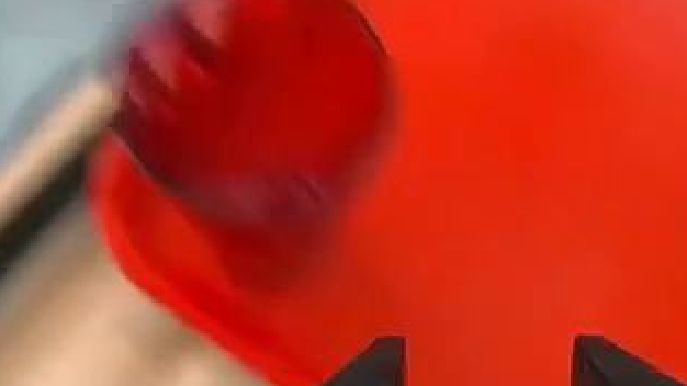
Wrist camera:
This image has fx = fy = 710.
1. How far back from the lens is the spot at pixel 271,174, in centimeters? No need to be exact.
About 24 cm
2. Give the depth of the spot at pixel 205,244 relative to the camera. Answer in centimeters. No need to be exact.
About 39 cm
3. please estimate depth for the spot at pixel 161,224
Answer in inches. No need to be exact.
About 15 in
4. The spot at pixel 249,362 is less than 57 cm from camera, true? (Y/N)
Y
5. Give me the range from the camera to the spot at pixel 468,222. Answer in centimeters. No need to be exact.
About 40 cm
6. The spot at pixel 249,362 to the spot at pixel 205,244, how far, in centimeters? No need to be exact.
About 7 cm
